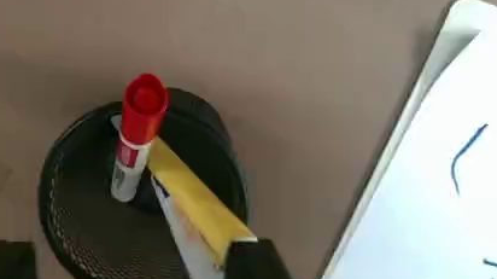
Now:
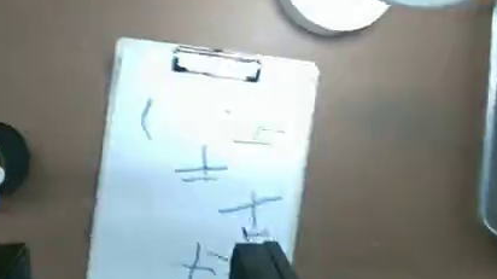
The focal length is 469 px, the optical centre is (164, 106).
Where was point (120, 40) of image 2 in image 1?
[461, 0]
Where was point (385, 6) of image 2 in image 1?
out of view
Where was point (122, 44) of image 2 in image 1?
[466, 8]
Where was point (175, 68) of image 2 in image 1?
out of view
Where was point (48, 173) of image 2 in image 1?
[256, 200]
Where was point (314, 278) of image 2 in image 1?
out of view
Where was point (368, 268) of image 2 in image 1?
out of view
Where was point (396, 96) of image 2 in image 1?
out of view
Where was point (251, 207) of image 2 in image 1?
out of view
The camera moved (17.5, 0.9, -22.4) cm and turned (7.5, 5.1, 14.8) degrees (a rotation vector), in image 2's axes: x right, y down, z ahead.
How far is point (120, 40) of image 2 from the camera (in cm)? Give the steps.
In image 1: (461, 0)
Lens distortion: small
Without the rotation = (461, 0) rotated by (-7.5, -5.1, -14.8) degrees = (372, 5)
Shift in x = 372 - 120 = 252 px
Pixels from centre = 372 - 164 = 208 px
Depth = (focal length * move right - pixels from centre * move ahead) / shift = (469 * 17.5 - 208 * (-22.4)) / 252 = (8207.5 - (-4659.2)) / 252 = 12866.7 / 252 = 51.1 cm
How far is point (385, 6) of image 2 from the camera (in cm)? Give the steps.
In image 1: out of view, so can't triangulate
Depth by eye: about 47.9 cm
